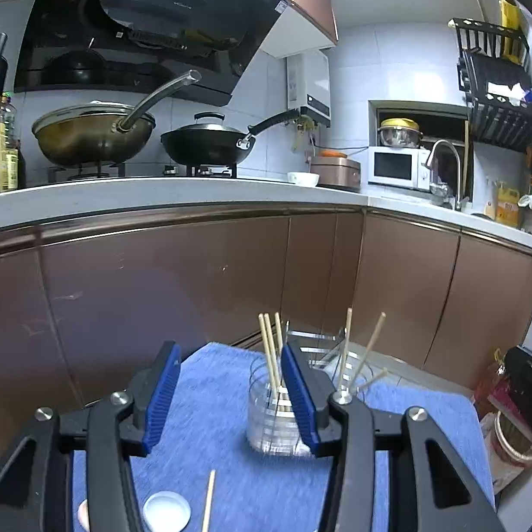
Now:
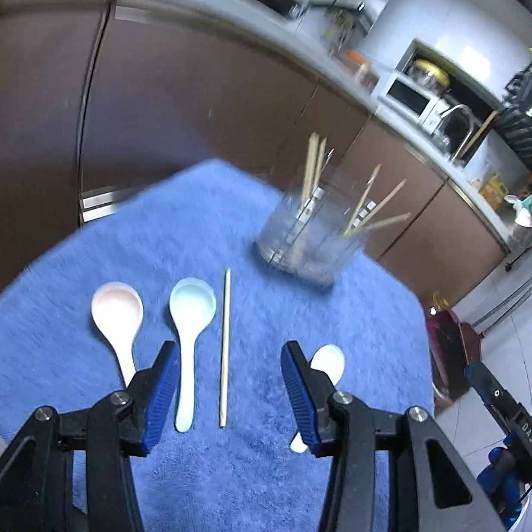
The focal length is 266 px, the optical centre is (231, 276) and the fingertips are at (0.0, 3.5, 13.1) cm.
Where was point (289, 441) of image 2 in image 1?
out of view
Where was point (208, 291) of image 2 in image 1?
[180, 500]
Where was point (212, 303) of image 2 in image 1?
[186, 511]
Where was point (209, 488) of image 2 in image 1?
out of view
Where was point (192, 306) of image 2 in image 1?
[166, 514]
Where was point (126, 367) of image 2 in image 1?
out of view
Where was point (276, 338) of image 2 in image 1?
[263, 530]
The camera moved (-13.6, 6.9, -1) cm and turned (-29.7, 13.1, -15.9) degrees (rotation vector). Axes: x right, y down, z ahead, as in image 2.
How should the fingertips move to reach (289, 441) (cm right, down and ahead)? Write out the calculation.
Match in image 1: out of view, so can't triangulate
Estimated depth ≈ 22.8 cm
Right of the camera ≈ 5.8 cm
Down from the camera ≈ 16.7 cm
From the fingertips = (right, down, depth) - fingertips = (5.8, 16.7, 22.8) - (0.0, 3.5, 13.1) = (5.8, 13.2, 9.7) cm
Between the fingers? no
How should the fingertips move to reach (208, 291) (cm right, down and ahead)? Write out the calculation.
Match in image 1: (180, 500)
Lens distortion: too large to triangulate
Estimated depth ≈ 28.3 cm
Right of the camera = (x - centre x) · depth / focal length = (208 - 231) · 28.3 / 266 = -2.4 cm
Down from the camera = (y - centre y) · depth / focal length = (291 - 276) · 28.3 / 266 = 1.6 cm
From the fingertips = (right, down, depth) - fingertips = (-2.4, 1.6, 28.3) - (0.0, 3.5, 13.1) = (-2.4, -1.9, 15.2) cm
Between the fingers? no
